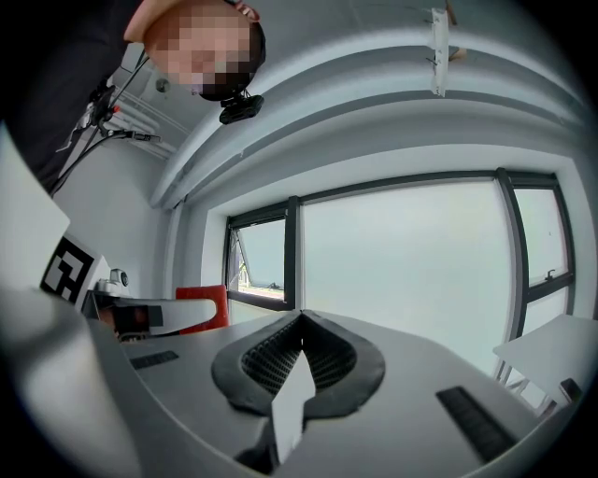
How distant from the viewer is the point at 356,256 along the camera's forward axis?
90.7cm

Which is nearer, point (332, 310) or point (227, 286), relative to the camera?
point (332, 310)

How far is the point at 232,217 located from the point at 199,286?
2.728 feet

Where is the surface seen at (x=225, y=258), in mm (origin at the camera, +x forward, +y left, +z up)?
(1446, 837, -218)

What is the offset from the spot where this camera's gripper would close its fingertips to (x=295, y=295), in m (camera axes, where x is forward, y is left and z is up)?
(0.860, 0.034, -0.355)

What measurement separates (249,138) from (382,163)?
79.7 cm

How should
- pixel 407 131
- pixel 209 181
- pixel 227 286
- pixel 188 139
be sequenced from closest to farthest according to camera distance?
pixel 407 131, pixel 188 139, pixel 209 181, pixel 227 286

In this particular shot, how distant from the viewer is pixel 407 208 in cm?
78.8

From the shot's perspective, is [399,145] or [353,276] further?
[353,276]

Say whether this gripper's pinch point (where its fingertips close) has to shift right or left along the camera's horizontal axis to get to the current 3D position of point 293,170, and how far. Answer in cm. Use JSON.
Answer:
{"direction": "left", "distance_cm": 4.1}

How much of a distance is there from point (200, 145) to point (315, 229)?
1.03 metres

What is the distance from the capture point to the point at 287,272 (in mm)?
1027

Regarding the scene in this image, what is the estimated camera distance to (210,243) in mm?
1327

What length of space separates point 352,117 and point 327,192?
20.80 inches

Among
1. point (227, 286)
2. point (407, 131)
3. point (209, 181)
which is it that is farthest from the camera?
point (227, 286)

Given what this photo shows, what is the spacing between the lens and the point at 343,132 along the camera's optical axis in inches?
27.98

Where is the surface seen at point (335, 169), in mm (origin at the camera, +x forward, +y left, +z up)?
(767, -202, 404)

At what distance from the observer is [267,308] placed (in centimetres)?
109.8

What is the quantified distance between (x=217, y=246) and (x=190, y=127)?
1938 mm

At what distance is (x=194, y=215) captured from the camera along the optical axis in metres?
1.52

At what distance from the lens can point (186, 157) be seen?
2.606ft

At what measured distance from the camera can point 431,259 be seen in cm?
67.9

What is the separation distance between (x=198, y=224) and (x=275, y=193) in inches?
41.23

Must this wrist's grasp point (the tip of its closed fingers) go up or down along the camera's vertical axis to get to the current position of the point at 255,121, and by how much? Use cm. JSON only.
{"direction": "up", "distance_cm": 70.0}

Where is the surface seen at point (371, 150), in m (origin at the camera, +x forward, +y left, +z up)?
(0.620, -0.362, 0.454)

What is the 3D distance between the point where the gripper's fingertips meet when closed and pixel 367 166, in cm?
85.9

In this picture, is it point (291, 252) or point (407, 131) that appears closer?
point (407, 131)
